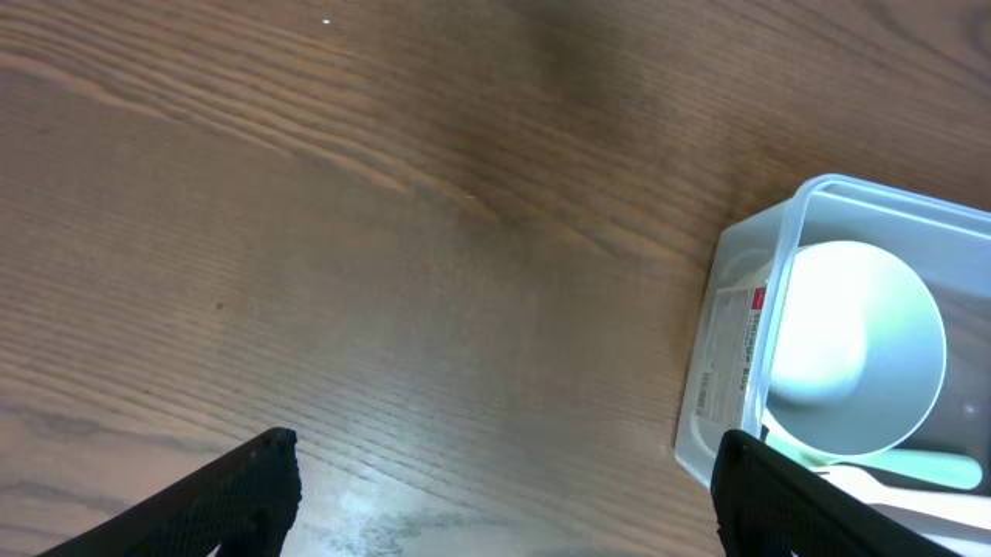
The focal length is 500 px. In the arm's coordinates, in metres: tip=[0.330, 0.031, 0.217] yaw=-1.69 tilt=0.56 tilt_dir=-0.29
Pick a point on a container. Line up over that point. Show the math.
Container: pixel (931, 231)
Spot straight below the gripper: (459, 364)
Error right in the image ~ 0.255 m
Error up in the image ~ 0.080 m
Image right, in the arm's axes = (cos(yaw), sin(yaw)) = (cos(-1.69), sin(-1.69)) = (-0.119, -0.993)
Image up, in the arm's axes = (-sin(yaw), cos(yaw)) = (0.993, -0.119)
Move = error right * image right + error up * image up = 0.255 * (-0.119, -0.993) + 0.080 * (0.993, -0.119) = (0.049, -0.263) m
New position = tip + move = (0.330, 0.031) + (0.049, -0.263) = (0.379, -0.232) m
Distance to move = sqrt(0.049**2 + (-0.263)**2) = 0.268 m
Lined up to begin with (within 0.02 m)? 0.268 >= 0.02, so no
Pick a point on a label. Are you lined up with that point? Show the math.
Label: pixel (737, 307)
Spot straight below the gripper: (459, 364)
Error right in the image ~ 0.154 m
Error up in the image ~ 0.038 m
Image right, in the arm's axes = (cos(yaw), sin(yaw)) = (cos(-1.69), sin(-1.69)) = (-0.119, -0.993)
Image up, in the arm's axes = (-sin(yaw), cos(yaw)) = (0.993, -0.119)
Move = error right * image right + error up * image up = 0.154 * (-0.119, -0.993) + 0.038 * (0.993, -0.119) = (0.019, -0.157) m
New position = tip + move = (0.330, 0.031) + (0.019, -0.157) = (0.349, -0.126) m
Distance to move = sqrt(0.019**2 + (-0.157)**2) = 0.158 m
Lined up (within 0.02 m)? 0.158 >= 0.02, so no
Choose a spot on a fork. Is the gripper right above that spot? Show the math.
Fork: pixel (957, 508)
Spot straight below the gripper: (459, 364)
Error right in the image ~ 0.340 m
Error up in the image ~ -0.094 m
Image right, in the arm's axes = (cos(yaw), sin(yaw)) = (cos(-1.69), sin(-1.69)) = (-0.119, -0.993)
Image up, in the arm's axes = (-sin(yaw), cos(yaw)) = (0.993, -0.119)
Move = error right * image right + error up * image up = 0.340 * (-0.119, -0.993) + (-0.094) * (0.993, -0.119) = (-0.134, -0.326) m
New position = tip + move = (0.330, 0.031) + (-0.134, -0.326) = (0.196, -0.295) m
Distance to move = sqrt((-0.134)**2 + (-0.326)**2) = 0.352 m
Lined up (within 0.02 m)? 0.352 >= 0.02, so no
